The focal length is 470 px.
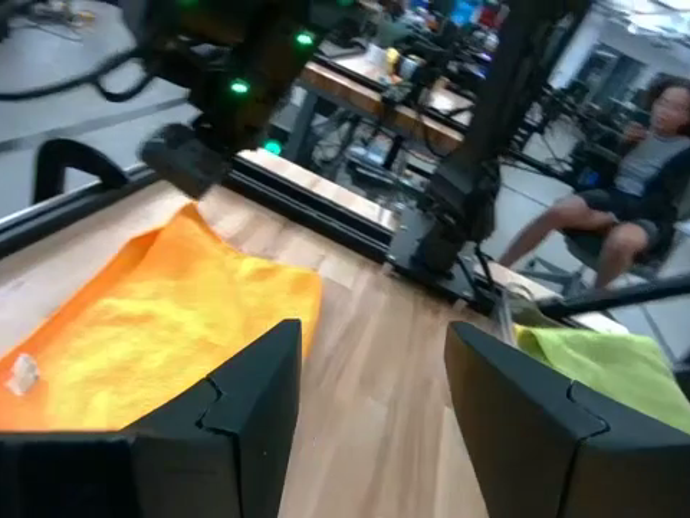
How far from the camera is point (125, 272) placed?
0.42 meters

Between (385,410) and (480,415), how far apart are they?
13.64 inches

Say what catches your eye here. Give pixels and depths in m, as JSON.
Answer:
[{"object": "orange towel", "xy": [150, 338], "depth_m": 0.379}]

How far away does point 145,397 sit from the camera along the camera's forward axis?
0.33m

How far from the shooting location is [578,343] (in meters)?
0.43

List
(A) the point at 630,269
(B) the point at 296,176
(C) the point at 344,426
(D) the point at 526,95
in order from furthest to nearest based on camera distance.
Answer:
(A) the point at 630,269
(B) the point at 296,176
(D) the point at 526,95
(C) the point at 344,426

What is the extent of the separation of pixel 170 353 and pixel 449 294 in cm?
35.7

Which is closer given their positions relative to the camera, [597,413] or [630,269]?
[597,413]

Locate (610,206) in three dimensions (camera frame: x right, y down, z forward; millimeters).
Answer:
(1324, -262, 2331)

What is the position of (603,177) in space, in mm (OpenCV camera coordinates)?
(1378, -434, 2494)

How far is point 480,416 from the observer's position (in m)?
0.09

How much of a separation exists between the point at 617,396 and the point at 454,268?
0.27 metres

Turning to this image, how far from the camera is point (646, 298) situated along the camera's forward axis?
0.56 m

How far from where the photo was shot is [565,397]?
0.07 meters

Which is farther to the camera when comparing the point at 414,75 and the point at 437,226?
the point at 414,75

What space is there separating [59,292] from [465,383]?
0.39m

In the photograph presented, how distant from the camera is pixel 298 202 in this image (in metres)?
0.67

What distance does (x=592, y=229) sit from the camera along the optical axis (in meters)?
2.36
